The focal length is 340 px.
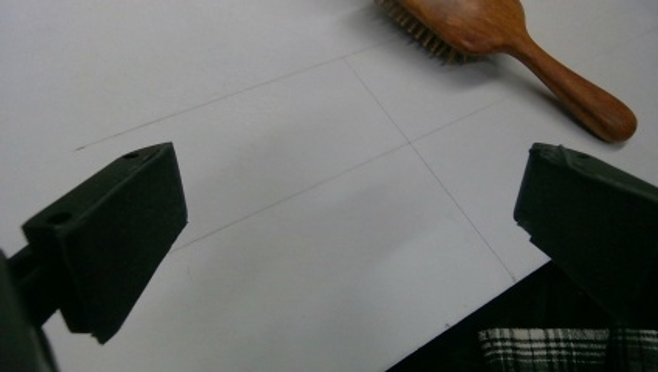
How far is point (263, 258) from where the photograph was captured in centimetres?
18.8

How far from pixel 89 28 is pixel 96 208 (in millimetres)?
280

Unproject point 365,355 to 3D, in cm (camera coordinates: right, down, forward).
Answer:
(1.8, 8.5, 16.8)

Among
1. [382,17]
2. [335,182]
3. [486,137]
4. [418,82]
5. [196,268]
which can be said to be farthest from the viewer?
[382,17]

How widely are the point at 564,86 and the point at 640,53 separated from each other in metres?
0.124

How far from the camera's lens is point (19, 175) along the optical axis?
200mm

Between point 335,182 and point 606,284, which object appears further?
point 335,182

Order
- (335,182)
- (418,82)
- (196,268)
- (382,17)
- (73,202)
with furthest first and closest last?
1. (382,17)
2. (418,82)
3. (335,182)
4. (196,268)
5. (73,202)

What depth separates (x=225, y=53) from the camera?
0.261 metres

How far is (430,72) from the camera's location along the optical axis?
0.267 metres

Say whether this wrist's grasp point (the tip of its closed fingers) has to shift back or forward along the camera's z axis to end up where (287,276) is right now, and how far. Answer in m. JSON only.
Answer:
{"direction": "forward", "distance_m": 0.077}

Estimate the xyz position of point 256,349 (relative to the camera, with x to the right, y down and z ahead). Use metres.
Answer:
(-0.036, 0.081, 0.166)

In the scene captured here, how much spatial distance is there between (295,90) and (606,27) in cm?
29.4

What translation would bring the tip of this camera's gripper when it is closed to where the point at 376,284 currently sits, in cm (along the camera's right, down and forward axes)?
(2.1, 5.9, 7.8)

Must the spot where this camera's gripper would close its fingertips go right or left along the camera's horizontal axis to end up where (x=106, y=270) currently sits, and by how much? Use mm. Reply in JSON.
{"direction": "left", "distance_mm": 47}

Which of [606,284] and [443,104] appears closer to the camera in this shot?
[606,284]

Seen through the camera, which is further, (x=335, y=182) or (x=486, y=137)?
(x=486, y=137)

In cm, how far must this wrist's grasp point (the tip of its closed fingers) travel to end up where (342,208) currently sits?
10.0

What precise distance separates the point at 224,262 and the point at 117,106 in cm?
13.9

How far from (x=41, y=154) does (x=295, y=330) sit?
7.53 inches

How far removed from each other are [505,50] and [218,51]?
21.6 cm

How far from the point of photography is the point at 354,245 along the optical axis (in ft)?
0.641

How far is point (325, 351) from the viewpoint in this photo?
16.8 centimetres

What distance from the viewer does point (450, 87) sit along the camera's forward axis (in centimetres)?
26.0

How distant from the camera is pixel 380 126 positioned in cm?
23.8

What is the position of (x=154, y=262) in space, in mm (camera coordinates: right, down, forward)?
(-40, 18, 77)

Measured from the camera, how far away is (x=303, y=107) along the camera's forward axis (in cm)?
24.1
